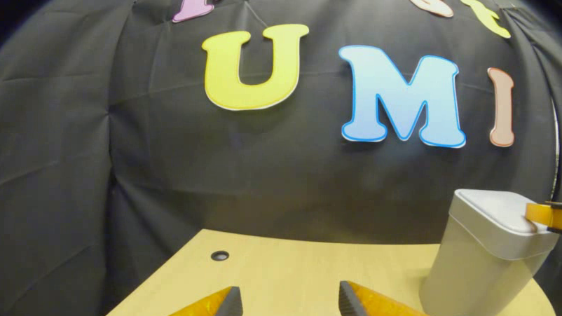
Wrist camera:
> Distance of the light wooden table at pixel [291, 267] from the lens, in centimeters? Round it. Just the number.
58
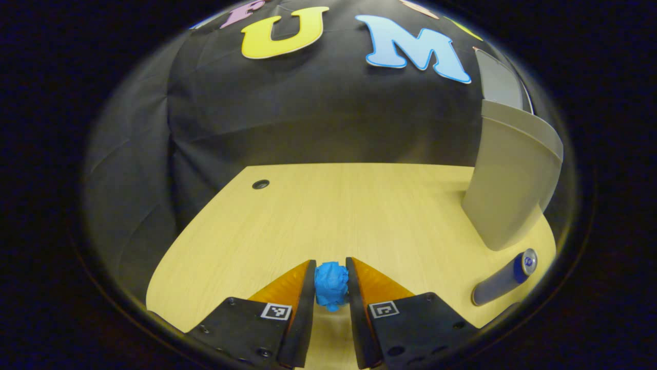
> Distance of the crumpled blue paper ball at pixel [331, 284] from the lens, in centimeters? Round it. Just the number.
11
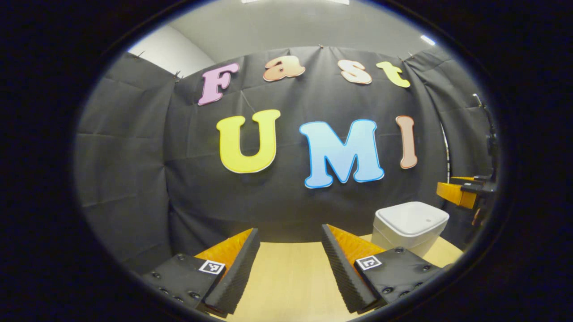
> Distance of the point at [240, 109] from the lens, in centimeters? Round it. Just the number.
70
